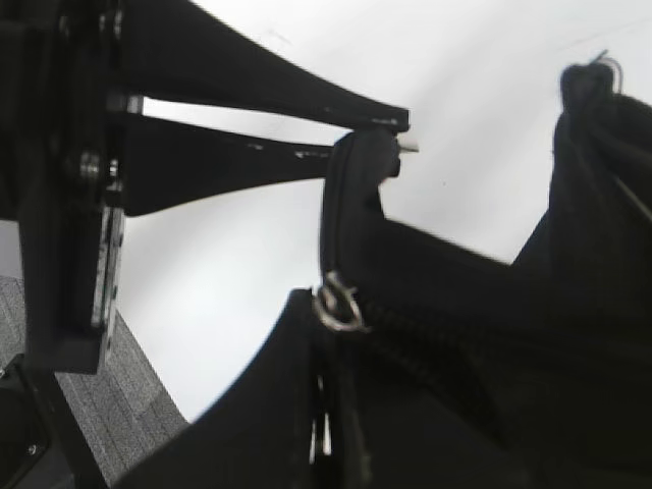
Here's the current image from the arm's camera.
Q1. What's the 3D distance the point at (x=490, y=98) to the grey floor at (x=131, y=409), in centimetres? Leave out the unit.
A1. 142.9

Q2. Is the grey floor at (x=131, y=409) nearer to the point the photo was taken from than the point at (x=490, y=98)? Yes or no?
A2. No

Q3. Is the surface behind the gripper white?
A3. Yes, it's white.

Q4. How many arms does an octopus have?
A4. Eight

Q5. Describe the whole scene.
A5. A black two-fingered gripper comes in from the left, with its tips at a loop of black fabric. The fabric item fills much of the lower right and has a shiny metal ring on it. Behind them is a plain white surface, with a patch of textured grey at the lower left.

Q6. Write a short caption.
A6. A black gripper reaches in beside a dark fabric item with a small metal ring.

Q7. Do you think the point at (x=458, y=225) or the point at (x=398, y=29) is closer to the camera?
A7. point at (x=458, y=225)

